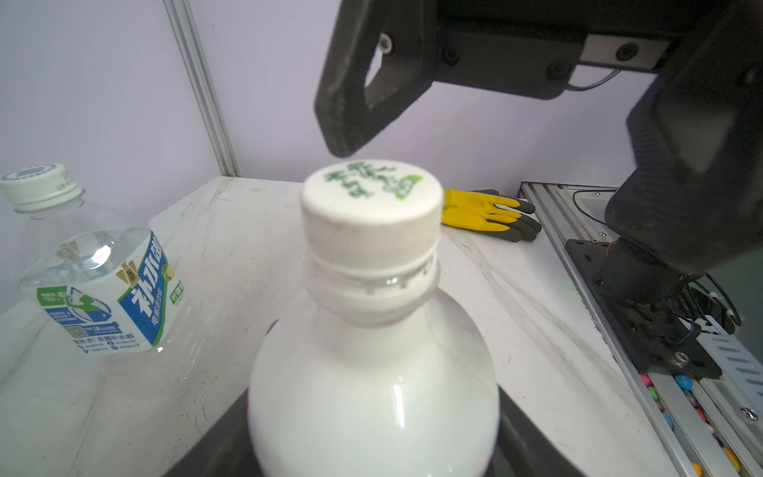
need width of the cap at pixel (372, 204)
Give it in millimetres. Maybe 27 millimetres.
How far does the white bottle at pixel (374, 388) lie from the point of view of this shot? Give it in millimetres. Its depth is about 61 millimetres.
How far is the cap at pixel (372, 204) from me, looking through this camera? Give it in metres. About 0.049 metres.
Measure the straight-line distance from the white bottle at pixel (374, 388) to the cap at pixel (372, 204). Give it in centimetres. Looks like 4.0 centimetres.
